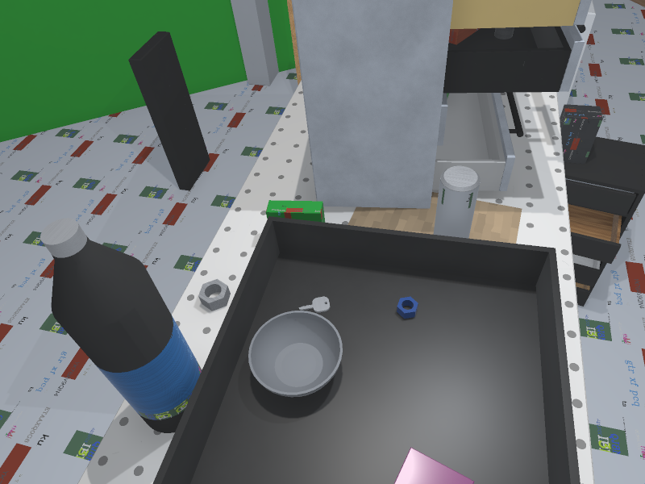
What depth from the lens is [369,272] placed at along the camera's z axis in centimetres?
73.0

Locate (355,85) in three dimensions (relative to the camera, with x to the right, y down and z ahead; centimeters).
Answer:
(4.5, -21.4, 66.2)

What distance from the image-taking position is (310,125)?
719 mm

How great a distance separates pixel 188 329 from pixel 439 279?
0.369m

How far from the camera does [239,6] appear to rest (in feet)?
8.596

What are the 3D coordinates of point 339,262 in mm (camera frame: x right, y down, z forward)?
(25, 32, 748)

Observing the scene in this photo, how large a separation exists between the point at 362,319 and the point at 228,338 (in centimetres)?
18.6

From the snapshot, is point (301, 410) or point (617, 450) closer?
point (301, 410)

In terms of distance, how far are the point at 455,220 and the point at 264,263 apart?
281mm

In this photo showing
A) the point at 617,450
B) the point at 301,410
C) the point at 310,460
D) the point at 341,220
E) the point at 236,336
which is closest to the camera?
the point at 310,460

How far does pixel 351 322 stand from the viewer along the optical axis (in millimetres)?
673

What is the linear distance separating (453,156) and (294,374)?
490 mm

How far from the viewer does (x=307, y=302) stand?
702 millimetres

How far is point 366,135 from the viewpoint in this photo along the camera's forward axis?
2.362 feet

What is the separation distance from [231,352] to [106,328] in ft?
0.722

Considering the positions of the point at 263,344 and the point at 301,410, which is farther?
the point at 263,344

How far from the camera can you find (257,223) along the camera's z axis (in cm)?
82.6

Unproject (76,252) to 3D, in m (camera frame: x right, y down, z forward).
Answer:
(-0.201, 0.009, 0.396)

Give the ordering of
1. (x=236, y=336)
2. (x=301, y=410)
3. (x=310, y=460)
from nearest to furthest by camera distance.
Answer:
(x=310, y=460) < (x=301, y=410) < (x=236, y=336)

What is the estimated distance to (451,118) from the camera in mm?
947

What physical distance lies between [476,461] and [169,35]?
199.8cm

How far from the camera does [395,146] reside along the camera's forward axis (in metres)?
0.729
